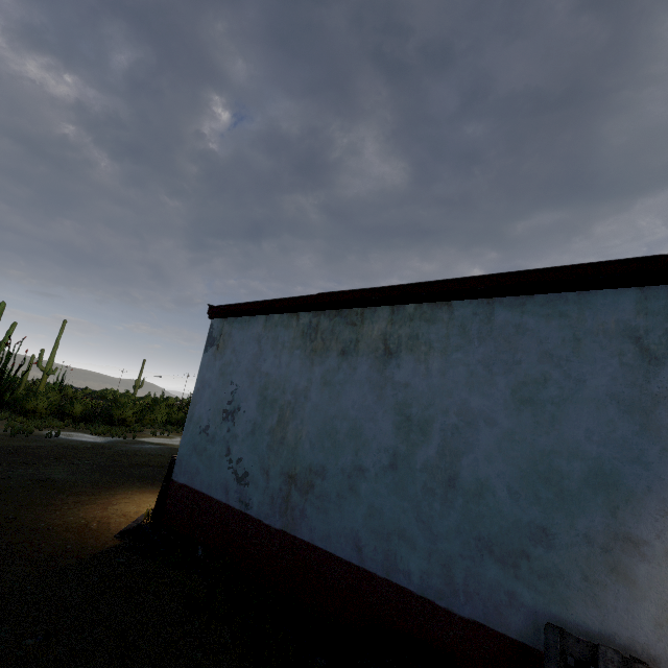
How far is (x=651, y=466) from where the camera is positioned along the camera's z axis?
2688 mm

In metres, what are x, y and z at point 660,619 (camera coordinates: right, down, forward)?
(2.39, 2.09, 2.44)

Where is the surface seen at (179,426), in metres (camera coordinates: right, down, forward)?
(-13.62, 8.12, 29.34)

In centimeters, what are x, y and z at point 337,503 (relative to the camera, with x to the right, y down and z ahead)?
(5, 213, 419)

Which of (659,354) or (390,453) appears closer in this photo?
(659,354)

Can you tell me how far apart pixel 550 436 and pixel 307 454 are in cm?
294

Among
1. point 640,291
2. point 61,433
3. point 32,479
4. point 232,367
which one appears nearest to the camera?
point 640,291

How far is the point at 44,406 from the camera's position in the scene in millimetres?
21125

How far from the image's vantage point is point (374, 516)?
3.88 meters

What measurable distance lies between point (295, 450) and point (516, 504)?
2.81 meters

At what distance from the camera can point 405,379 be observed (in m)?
4.13

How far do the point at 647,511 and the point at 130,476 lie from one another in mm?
11811

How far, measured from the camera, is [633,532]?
8.68 ft

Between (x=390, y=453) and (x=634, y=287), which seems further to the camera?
(x=390, y=453)

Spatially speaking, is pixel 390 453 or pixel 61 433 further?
pixel 61 433

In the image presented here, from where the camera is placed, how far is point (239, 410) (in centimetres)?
574

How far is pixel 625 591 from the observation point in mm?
2580

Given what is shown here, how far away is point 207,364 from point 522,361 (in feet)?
18.2

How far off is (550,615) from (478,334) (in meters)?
2.55

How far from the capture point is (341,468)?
429 cm

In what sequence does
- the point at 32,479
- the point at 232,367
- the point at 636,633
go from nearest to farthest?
the point at 636,633
the point at 232,367
the point at 32,479

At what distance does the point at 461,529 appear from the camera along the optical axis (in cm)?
333

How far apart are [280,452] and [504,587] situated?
3085mm
